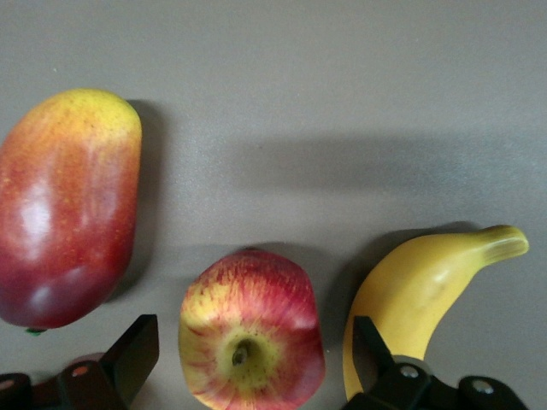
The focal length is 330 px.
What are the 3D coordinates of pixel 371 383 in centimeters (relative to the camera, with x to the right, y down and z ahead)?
(3.5, 6.4, 12.0)

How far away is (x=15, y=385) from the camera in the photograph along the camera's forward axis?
0.315 ft

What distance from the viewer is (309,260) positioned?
0.193m

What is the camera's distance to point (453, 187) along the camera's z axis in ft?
0.609

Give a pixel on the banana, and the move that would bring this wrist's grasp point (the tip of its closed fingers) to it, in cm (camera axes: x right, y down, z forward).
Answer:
(427,295), offset (8.4, -2.0, -0.5)

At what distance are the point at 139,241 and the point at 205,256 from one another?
4.0 cm

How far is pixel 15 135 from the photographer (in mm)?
142

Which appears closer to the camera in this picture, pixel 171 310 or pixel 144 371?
pixel 144 371

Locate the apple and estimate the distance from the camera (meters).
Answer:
(252,334), 0.134 meters

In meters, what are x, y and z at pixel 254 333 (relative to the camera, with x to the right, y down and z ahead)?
(-0.009, 0.050, 0.134)

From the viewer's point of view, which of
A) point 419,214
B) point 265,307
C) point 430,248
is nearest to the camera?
point 265,307

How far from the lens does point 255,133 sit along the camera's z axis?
18.5 centimetres

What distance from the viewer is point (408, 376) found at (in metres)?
0.102

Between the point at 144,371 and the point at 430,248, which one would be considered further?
the point at 430,248

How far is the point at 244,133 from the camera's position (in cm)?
18.5

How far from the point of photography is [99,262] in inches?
5.95

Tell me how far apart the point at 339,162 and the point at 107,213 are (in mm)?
121

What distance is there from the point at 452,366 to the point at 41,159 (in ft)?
0.797

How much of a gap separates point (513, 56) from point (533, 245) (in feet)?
0.346

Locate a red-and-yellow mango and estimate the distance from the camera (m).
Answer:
(67, 206), 0.140 m
